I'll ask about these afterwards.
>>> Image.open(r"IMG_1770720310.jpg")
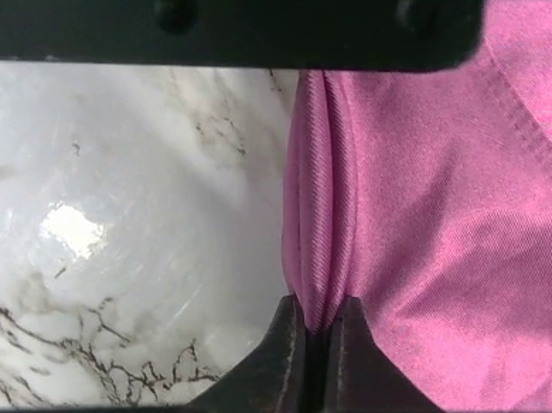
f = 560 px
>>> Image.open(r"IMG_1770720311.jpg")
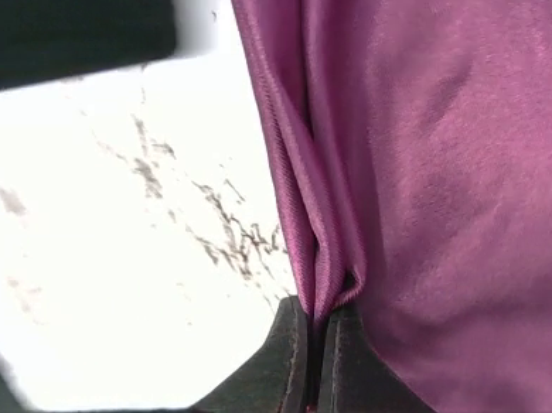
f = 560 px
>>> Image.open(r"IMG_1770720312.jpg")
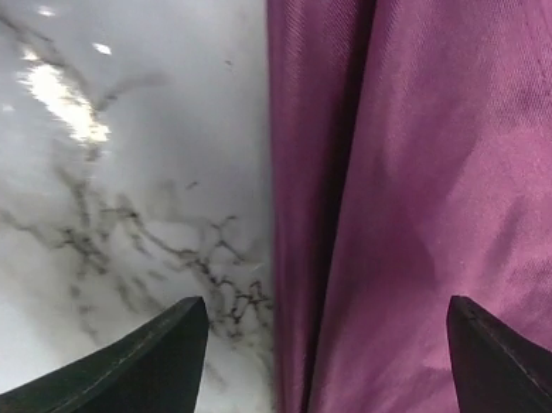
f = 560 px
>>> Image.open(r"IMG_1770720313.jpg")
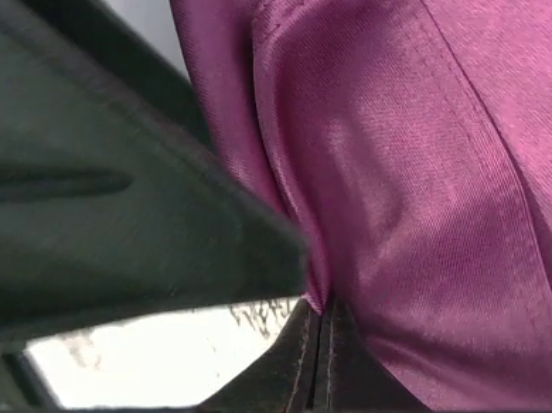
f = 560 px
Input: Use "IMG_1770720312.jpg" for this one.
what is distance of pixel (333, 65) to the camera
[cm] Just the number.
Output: 13.7
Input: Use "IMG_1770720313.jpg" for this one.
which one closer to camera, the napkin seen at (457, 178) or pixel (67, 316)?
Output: pixel (67, 316)
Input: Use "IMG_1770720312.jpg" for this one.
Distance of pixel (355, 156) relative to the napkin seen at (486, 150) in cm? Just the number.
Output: 3.8
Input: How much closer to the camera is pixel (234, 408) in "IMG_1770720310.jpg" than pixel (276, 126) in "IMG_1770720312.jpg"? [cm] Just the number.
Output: 6.4
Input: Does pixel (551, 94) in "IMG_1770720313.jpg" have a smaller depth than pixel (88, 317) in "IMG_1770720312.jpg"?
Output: Yes.
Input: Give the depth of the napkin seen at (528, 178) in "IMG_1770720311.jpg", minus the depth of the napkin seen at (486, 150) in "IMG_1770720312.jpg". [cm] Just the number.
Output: -3.8
